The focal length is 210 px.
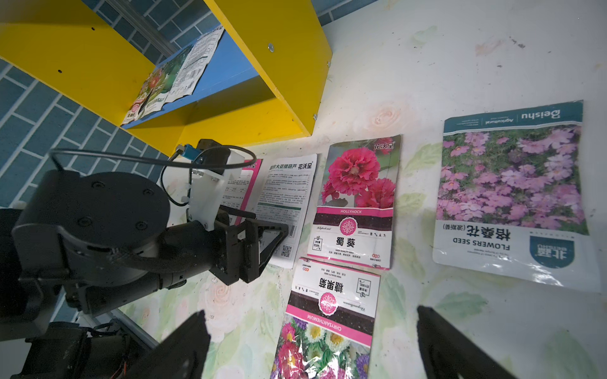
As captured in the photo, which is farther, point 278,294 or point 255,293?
point 255,293

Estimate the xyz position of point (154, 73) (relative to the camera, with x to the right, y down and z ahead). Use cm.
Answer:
(-40.5, -30.6, 56.7)

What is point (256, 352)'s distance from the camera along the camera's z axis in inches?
11.14

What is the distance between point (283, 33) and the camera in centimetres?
31.5

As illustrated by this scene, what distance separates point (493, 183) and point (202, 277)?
1.456 ft

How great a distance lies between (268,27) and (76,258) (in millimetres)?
309

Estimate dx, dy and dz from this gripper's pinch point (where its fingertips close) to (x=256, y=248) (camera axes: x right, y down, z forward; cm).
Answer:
(-5.7, 0.4, 14.5)

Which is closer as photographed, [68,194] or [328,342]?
[68,194]

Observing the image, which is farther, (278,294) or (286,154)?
(286,154)

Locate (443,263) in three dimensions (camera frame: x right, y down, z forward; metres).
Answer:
(0.140, 0.064, 0.218)

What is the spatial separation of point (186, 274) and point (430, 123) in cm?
34.0

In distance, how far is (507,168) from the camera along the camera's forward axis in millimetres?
218

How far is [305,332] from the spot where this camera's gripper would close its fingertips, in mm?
195

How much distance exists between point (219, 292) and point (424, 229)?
1.047 ft

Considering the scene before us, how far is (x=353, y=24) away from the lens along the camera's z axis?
0.455 m

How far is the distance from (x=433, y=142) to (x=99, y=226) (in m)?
0.337

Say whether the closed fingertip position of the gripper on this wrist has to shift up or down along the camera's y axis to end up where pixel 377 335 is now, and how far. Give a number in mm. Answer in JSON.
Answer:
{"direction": "down", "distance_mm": 85}

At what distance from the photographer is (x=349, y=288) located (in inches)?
9.95

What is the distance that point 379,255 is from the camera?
0.250 metres

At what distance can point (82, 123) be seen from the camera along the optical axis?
568mm

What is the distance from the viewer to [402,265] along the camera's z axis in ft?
0.774

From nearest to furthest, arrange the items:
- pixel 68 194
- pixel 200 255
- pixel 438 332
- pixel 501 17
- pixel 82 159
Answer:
1. pixel 438 332
2. pixel 68 194
3. pixel 200 255
4. pixel 501 17
5. pixel 82 159

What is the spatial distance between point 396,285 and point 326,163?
191 millimetres

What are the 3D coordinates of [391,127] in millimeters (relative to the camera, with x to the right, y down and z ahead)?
(124, -93, 310)

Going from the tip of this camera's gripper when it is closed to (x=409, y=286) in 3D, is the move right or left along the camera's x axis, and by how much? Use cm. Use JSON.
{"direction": "right", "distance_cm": 10.8}

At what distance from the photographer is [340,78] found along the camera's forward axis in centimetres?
40.8

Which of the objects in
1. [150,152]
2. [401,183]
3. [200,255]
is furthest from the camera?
[150,152]
